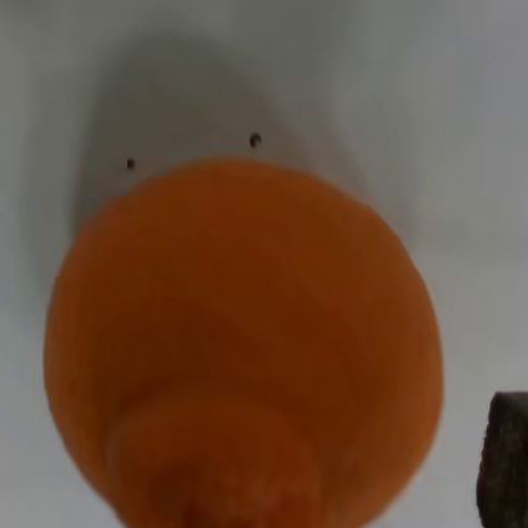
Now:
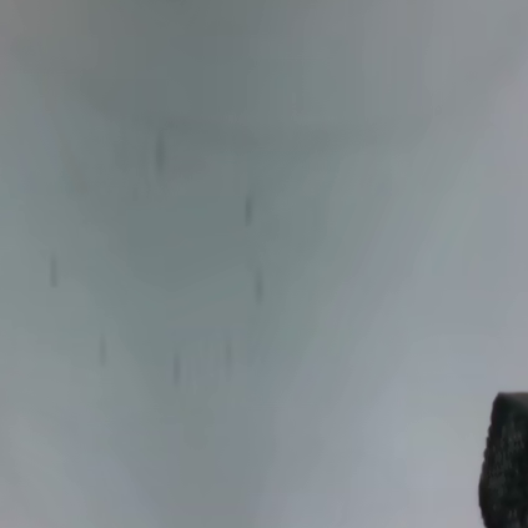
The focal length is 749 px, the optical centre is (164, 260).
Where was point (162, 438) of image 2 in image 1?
hidden
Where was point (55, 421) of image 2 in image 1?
[32, 465]
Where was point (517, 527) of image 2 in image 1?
on the gripper
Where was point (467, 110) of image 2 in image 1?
out of view
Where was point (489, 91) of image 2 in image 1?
out of view
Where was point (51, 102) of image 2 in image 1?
[83, 18]
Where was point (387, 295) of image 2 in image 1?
[525, 360]
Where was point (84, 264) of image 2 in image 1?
hidden
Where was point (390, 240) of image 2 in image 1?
out of view
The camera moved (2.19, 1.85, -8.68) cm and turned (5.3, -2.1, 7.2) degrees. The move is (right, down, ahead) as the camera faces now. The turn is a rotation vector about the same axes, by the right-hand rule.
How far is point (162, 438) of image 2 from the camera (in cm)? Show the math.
In image 1: hidden, so can't triangulate
Depth ≈ 29.7 cm
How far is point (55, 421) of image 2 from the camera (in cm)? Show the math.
In image 1: (32, 465)
Lens distortion: small
Without the rotation = (32, 465) rotated by (-5.3, 2.1, -7.2) degrees = (88, 554)
Disparity in y = 554 - 421 = 133 px
Pixels from centre = 554 - 260 = 294 px
Depth = (focal length · move down - pixels from centre · move ahead) / disparity = (749 · 1.85 - 294 · (-8.68)) / 133 = (1385.65 - (-2551.92)) / 133 = 3937.57 / 133 = 29.6 cm
